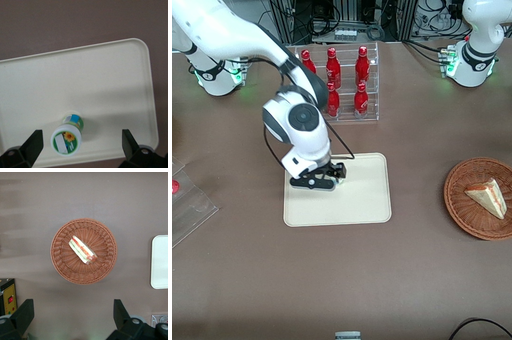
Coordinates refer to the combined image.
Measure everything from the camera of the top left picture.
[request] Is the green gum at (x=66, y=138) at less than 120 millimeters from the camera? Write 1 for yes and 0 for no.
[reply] 0
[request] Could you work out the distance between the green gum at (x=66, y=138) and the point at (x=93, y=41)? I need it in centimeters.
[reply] Close to 20.9 centimeters.
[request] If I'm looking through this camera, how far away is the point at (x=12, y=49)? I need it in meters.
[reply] 0.320 meters from the camera.
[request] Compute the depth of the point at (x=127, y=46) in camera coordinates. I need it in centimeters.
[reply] It's about 29.5 centimeters away.
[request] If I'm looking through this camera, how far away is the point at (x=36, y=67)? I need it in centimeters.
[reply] Maybe 31.7 centimeters.
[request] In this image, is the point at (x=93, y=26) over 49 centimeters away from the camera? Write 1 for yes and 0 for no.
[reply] 0
